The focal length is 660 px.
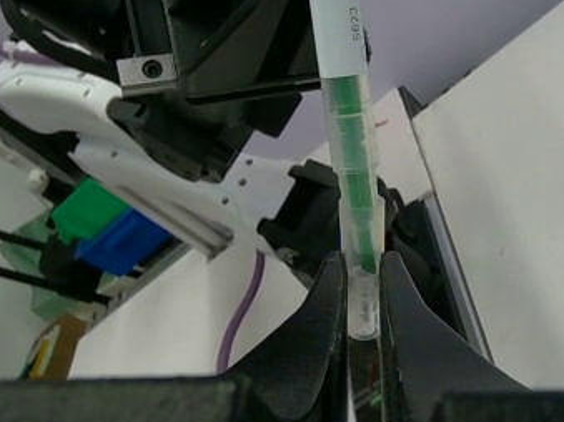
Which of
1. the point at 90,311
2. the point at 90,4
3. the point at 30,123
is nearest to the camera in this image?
the point at 90,4

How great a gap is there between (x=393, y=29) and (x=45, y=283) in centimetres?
146.0

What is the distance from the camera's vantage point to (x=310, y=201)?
1.507 ft

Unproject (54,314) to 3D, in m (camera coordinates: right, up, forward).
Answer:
(-0.861, -0.395, 2.661)

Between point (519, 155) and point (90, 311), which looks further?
point (90, 311)

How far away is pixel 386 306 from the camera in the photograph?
11.0 centimetres

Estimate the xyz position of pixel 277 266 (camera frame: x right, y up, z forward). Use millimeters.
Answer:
(-4, -60, 722)

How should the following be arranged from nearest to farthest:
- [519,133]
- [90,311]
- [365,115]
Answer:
[365,115] < [519,133] < [90,311]

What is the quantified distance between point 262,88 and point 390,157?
49.9 cm

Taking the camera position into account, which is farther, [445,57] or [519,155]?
[445,57]

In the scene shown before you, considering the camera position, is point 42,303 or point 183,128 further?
point 42,303

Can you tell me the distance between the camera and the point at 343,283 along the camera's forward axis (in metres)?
0.126

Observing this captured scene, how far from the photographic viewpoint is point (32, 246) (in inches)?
85.02

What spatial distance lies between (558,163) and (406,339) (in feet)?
1.509

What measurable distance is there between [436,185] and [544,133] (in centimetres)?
11.4

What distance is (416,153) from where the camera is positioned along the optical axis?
2.132 feet

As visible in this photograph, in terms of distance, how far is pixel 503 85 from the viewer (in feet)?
2.004

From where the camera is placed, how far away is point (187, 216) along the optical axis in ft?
2.659

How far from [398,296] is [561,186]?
1.389 feet

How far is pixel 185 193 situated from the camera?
0.525 metres

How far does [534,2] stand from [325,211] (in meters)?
0.393

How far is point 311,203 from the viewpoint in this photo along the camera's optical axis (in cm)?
45.9

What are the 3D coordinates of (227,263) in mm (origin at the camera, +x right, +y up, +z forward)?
(-63, -62, 806)
